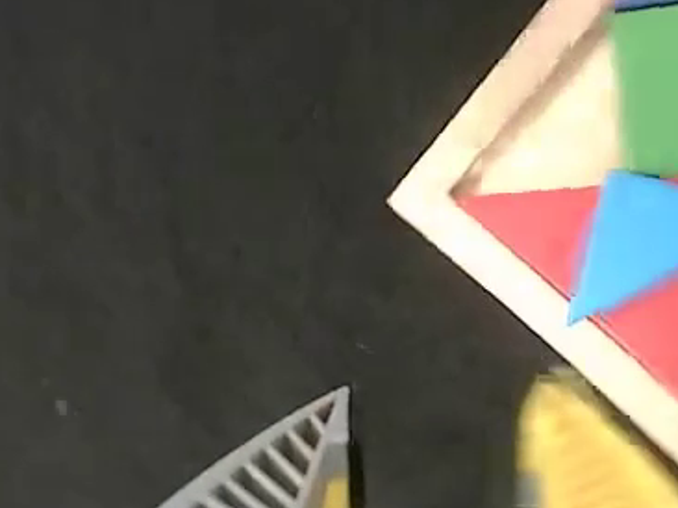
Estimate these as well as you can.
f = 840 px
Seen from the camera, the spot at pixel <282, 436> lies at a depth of 11 centimetres.
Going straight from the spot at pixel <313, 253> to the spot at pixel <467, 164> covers 4 centimetres.
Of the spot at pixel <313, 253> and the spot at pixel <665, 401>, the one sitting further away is the spot at pixel <313, 253>.
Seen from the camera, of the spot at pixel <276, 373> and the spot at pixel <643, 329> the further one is the spot at pixel <276, 373>.
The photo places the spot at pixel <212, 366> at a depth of 21 centimetres.
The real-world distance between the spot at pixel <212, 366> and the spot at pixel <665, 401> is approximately 11 centimetres.
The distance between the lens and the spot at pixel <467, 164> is 19 centimetres.
